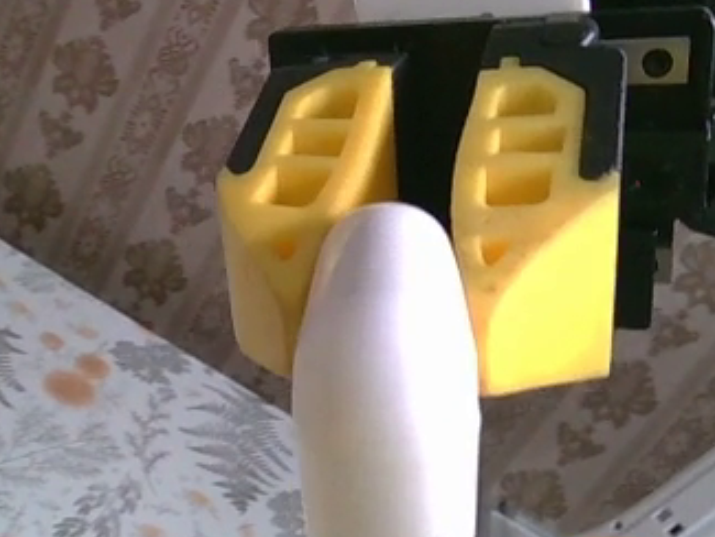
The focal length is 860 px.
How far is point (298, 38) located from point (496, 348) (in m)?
0.096

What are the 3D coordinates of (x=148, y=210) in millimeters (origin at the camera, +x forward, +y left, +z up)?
(800, 199, 55)

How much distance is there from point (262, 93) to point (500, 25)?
50 mm

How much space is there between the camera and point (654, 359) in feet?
2.539

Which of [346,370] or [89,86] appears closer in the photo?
[346,370]

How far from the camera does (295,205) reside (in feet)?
0.484

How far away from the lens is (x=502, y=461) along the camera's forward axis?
825mm

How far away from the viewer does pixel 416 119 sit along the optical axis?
0.189 m

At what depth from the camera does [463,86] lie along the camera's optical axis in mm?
184

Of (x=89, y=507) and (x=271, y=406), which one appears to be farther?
(x=271, y=406)

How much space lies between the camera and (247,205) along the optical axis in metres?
0.144

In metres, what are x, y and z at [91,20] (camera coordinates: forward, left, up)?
(0.751, 0.239, 0.222)

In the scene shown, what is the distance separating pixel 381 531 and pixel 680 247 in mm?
692

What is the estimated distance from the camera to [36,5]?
0.755 metres

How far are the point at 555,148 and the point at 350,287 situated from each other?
0.056 metres

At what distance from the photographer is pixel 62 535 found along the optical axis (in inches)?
20.55

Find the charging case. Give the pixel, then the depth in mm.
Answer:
(386, 401), 100 mm

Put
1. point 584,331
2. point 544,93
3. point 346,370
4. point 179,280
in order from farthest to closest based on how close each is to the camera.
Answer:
point 179,280, point 544,93, point 584,331, point 346,370
